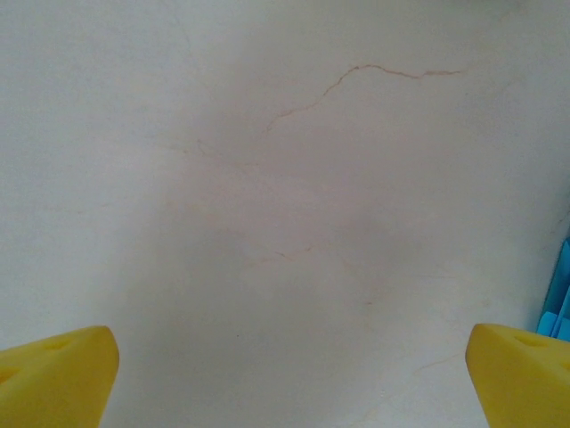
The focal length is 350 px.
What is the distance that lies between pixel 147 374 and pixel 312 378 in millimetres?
79

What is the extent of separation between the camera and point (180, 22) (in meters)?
0.180

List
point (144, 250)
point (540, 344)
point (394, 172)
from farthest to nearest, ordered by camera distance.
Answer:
1. point (394, 172)
2. point (144, 250)
3. point (540, 344)

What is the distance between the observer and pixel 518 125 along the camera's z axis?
0.704 feet

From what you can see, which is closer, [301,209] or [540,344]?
[540,344]

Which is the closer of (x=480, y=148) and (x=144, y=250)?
(x=144, y=250)

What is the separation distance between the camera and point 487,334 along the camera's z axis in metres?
0.085

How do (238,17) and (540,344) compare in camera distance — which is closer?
(540,344)

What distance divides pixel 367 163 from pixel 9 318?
18.5 centimetres

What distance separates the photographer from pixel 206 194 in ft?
0.569

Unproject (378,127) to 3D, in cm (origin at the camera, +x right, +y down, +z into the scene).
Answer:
(5.2, -4.8, 19.6)

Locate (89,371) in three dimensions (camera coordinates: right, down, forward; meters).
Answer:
(-0.046, 0.037, 0.082)

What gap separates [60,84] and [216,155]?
0.081 meters

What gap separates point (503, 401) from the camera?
7.9cm

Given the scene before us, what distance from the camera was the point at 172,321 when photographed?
164mm

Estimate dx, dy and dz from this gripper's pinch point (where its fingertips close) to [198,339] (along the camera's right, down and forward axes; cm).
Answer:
(-4.3, 2.5, 7.2)

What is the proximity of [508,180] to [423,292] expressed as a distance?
0.088 m

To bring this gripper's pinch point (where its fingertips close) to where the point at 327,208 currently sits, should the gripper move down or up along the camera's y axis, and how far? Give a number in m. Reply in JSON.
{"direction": "up", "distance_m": 0.038}

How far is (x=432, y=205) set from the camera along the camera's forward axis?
0.647 feet

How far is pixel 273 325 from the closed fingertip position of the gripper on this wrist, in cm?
8.2

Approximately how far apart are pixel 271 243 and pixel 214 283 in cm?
3.4

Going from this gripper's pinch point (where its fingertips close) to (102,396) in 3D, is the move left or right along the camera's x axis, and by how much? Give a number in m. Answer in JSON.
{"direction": "left", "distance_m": 0.048}

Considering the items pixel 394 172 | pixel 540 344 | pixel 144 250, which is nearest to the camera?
pixel 540 344

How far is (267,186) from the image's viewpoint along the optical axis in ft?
0.590

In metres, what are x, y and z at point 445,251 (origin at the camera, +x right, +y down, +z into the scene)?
(0.090, 0.021, 0.196)

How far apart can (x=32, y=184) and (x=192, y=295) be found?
0.293 feet

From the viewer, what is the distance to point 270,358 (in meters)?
0.171
